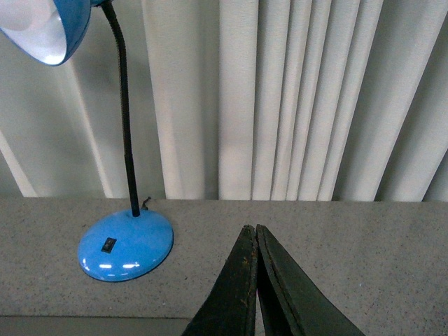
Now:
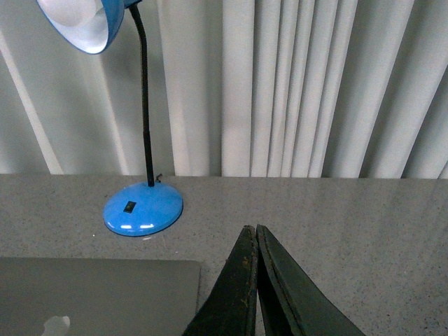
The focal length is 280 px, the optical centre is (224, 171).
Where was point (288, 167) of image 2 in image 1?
[295, 189]
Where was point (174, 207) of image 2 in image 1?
[163, 241]
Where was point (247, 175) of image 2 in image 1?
[248, 198]
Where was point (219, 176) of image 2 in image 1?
[216, 199]
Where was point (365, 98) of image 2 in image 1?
[385, 113]
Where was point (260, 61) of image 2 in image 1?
[265, 70]
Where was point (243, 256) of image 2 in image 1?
on the gripper
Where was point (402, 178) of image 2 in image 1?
[424, 201]
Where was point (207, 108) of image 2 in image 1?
[202, 124]
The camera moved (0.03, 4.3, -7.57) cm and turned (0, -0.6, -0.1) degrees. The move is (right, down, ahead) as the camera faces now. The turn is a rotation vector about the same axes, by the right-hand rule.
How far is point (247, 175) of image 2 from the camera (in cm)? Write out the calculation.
Match in image 1: (248, 198)
Lens distortion: small
Corrected for the turn = (248, 198) rotated by (0, 0.6, 0.1) degrees = (251, 198)
Disparity in y = 198 − 175 = 23 px
Pixels from centre = 198 − 171 = 27 px
Depth = (focal length × move down − pixels from centre × move ahead) ÷ disparity = (280 × 4.3 − 27 × (-7.57)) ÷ 23 = (1204 − (-204.39)) ÷ 23 = 1408.39 ÷ 23 = 61.2 cm
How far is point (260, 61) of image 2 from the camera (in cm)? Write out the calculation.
Match in image 1: (265, 70)
Lens distortion: small
Corrected for the turn = (265, 70) rotated by (0, 0.6, 0.1) degrees = (268, 70)
Disparity in y = 70 − 61 = 9 px, too small to triangulate
Depth ≈ 46.4 cm
